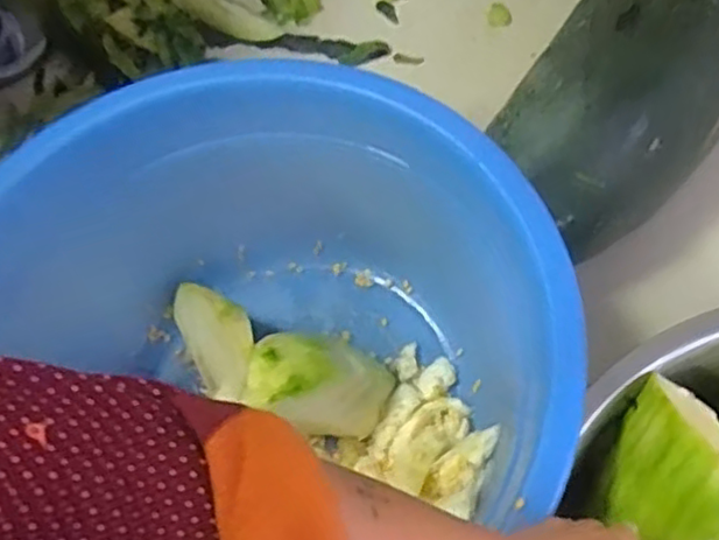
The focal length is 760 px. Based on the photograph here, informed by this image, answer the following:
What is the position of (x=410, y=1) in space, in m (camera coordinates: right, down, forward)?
(0.065, -0.312, 0.922)

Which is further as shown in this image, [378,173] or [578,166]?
[378,173]

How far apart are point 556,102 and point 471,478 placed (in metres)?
0.32

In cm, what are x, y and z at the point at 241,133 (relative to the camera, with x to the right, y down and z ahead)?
(-9.7, -11.4, 68.2)

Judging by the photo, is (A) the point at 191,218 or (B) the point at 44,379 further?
(A) the point at 191,218

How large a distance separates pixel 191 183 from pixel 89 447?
474 millimetres

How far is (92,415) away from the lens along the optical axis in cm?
27.6

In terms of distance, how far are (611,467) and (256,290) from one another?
0.40 metres

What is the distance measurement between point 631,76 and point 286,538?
0.49 meters

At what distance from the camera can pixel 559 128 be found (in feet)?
2.03

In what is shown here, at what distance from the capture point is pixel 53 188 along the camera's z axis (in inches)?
26.69

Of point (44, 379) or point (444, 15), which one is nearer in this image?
point (44, 379)

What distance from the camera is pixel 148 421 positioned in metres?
0.28

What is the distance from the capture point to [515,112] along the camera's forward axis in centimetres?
65.6

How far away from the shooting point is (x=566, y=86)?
61.9 cm

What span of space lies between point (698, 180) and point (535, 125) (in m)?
0.19

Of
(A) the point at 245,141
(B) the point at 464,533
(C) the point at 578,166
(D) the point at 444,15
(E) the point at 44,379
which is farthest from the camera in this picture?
(D) the point at 444,15

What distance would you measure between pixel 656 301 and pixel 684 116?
0.18m

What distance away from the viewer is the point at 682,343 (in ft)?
1.81

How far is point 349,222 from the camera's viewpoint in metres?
0.75

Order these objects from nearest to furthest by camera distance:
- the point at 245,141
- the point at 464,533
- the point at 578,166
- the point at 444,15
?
1. the point at 464,533
2. the point at 578,166
3. the point at 245,141
4. the point at 444,15

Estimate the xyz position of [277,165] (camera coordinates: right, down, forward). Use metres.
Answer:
(-0.070, -0.092, 0.709)

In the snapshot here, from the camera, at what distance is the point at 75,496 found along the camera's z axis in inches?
10.03
